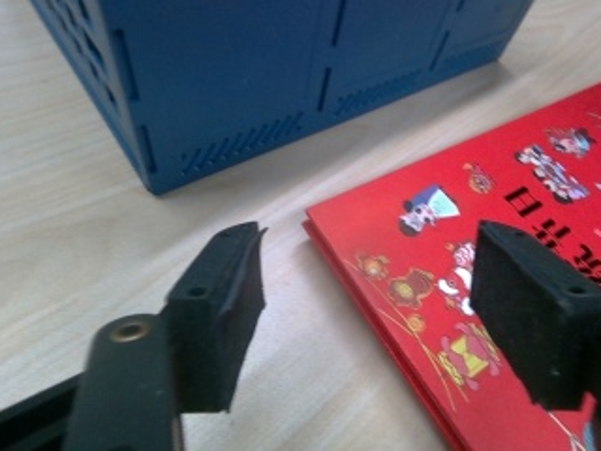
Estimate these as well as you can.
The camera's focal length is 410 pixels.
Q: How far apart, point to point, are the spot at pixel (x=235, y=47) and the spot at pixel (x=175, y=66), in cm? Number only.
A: 2.2
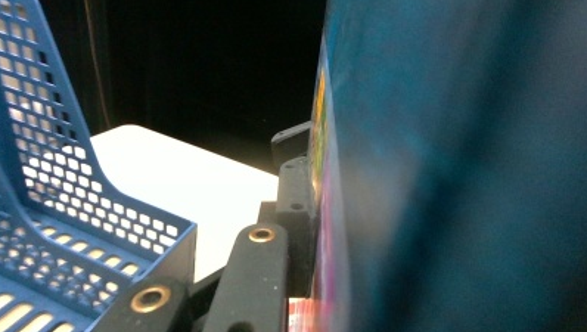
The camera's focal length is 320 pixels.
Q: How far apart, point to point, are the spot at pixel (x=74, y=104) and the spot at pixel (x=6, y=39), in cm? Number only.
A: 8.5
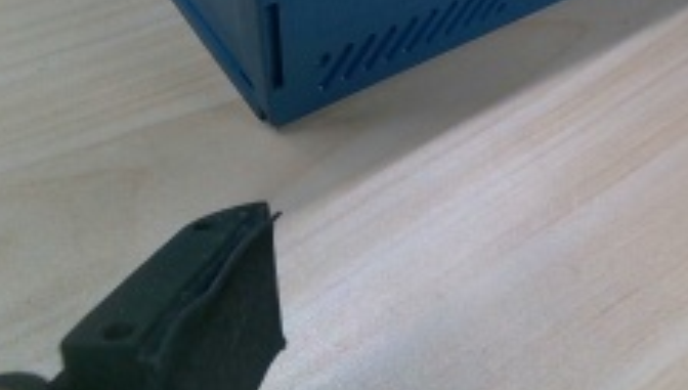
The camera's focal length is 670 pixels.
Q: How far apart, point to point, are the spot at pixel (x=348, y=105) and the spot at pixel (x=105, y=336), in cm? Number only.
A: 11.7
